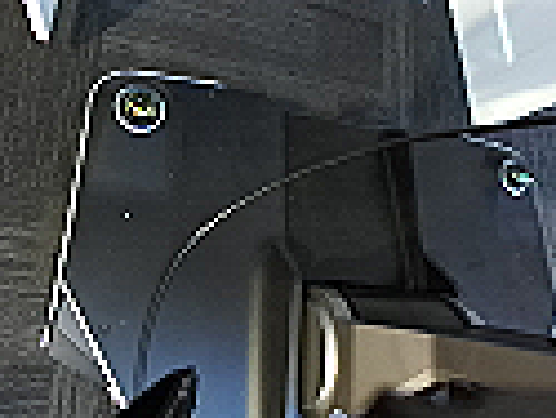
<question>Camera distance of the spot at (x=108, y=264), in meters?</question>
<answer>Approx. 0.372 meters</answer>
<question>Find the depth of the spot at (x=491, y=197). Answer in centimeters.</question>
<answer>Approx. 59.9 centimeters</answer>
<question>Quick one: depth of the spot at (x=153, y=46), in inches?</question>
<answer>Approx. 28.6 inches</answer>
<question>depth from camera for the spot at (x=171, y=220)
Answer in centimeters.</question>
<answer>Approx. 40.8 centimeters</answer>
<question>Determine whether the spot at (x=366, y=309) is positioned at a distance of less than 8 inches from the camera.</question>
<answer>No</answer>
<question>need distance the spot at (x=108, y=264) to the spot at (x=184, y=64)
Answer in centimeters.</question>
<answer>Approx. 49.3 centimeters</answer>
